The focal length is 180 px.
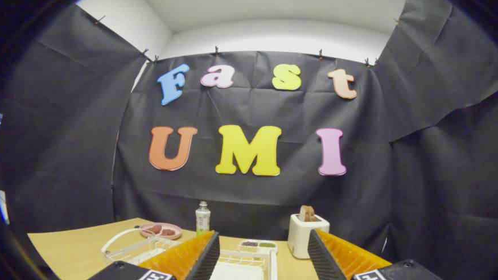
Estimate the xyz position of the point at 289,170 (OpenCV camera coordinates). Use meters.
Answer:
(0.203, 0.172, 0.887)

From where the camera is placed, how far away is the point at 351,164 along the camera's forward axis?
0.851m

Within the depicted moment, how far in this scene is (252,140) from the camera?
0.957 m

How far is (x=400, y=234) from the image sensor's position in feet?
1.829

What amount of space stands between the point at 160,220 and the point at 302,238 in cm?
79.2

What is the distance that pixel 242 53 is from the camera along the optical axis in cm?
114.3

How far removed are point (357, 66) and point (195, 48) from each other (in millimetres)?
1255

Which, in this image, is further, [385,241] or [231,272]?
[385,241]

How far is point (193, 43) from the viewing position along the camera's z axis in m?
1.360

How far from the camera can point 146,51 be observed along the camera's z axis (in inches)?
40.97

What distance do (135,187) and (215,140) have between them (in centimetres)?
60.0

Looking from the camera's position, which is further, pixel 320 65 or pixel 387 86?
pixel 320 65

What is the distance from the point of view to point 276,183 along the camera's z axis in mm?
873

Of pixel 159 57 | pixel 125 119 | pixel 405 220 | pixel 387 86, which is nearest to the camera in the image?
pixel 405 220

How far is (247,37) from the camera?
4.215 feet

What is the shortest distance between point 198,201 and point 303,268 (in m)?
0.646

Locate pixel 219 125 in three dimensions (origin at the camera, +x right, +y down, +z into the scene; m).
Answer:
(-0.159, -0.093, 0.998)
